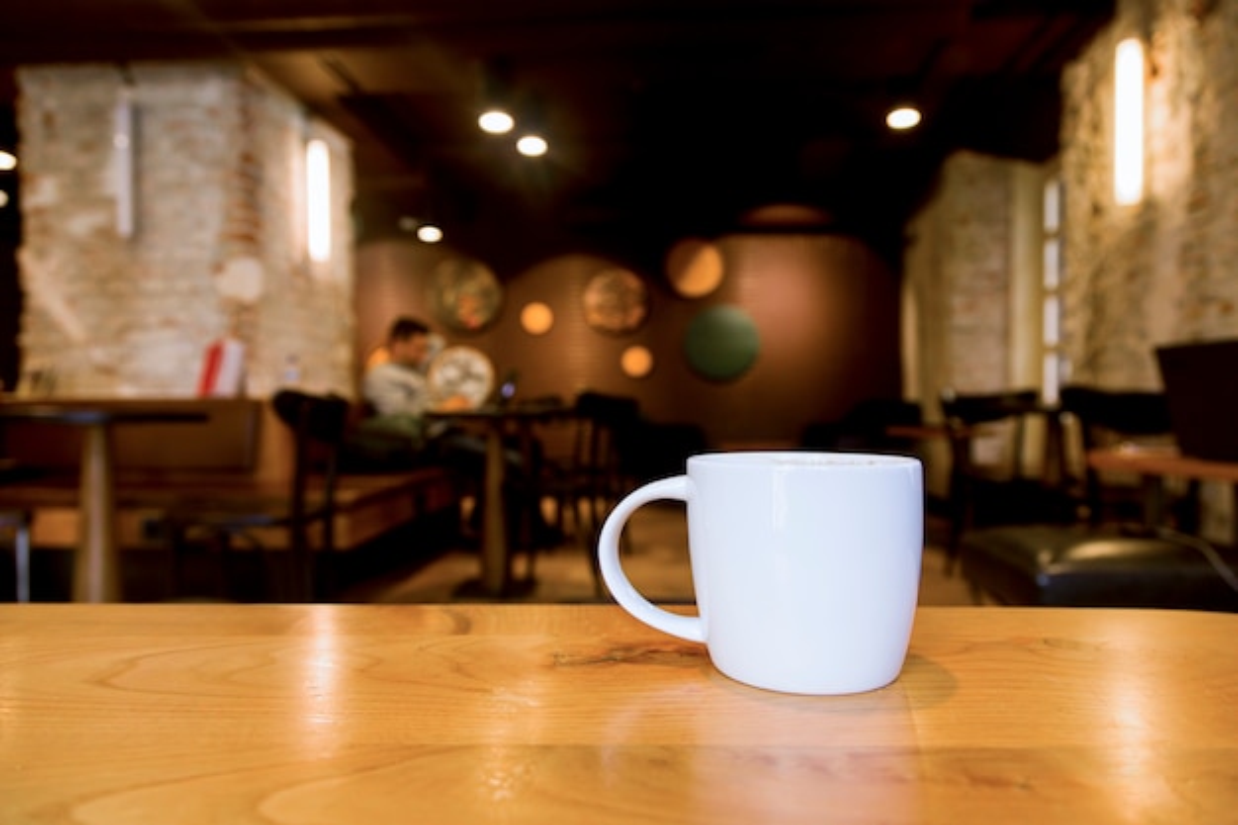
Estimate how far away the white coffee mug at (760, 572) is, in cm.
36.7
